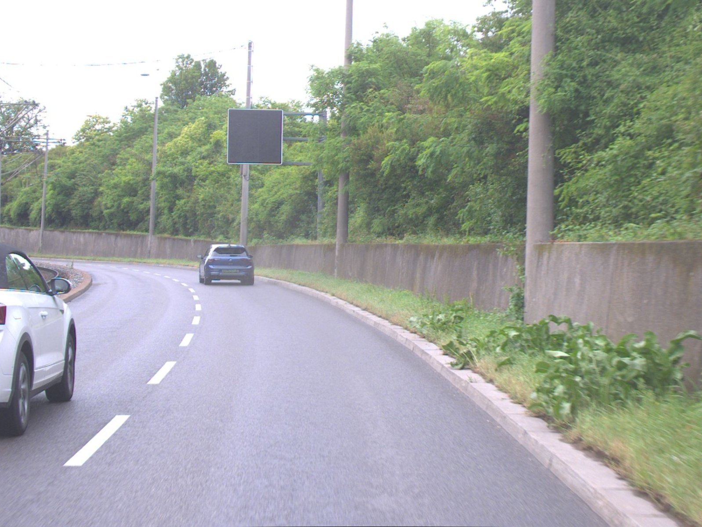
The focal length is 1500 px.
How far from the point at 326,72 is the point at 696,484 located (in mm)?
41427

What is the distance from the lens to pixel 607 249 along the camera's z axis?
16.8 m

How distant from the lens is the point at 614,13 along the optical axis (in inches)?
829

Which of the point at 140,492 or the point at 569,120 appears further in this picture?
the point at 569,120

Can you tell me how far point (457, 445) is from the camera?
37.8 feet

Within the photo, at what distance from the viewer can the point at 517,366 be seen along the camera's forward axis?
1542 centimetres

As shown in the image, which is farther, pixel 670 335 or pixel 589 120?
pixel 589 120

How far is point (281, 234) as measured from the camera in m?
71.8

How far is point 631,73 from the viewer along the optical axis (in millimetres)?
20072

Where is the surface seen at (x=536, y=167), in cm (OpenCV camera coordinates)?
(298, -153, 2412)

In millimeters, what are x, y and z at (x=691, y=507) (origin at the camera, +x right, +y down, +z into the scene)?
(1748, 1245, 7711)

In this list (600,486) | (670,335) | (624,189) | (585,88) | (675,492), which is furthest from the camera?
(585,88)

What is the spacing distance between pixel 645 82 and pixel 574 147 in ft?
12.6

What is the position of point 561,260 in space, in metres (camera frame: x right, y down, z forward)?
(2.72, -0.04, 19.44)

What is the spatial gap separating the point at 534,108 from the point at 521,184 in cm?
478

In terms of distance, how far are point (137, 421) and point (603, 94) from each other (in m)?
10.0

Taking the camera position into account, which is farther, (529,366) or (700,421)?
(529,366)

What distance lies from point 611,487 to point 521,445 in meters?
2.55

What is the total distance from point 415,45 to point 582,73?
1135 inches

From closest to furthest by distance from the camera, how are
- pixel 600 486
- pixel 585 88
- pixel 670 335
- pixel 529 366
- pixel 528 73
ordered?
pixel 600 486, pixel 670 335, pixel 529 366, pixel 585 88, pixel 528 73

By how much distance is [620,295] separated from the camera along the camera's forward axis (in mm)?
15905

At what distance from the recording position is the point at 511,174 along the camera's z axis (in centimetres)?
2799

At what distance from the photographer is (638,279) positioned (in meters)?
15.1
